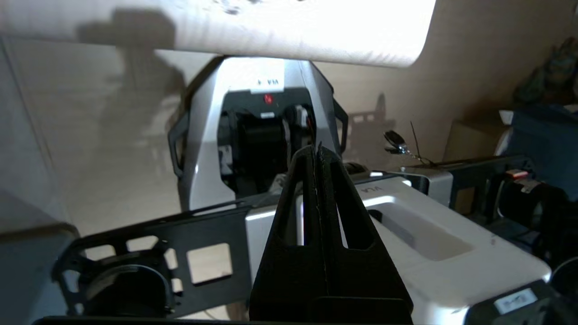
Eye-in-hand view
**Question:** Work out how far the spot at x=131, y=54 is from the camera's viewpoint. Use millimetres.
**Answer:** ~920 mm

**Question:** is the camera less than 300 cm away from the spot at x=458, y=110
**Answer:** Yes

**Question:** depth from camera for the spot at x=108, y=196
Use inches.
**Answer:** ~42.4 in

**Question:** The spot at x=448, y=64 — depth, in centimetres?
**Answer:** ~136.3 cm

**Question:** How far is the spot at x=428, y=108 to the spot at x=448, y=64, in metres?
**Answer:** ~0.213 m

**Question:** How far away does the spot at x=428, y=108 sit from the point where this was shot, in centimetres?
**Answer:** ~143.6 cm

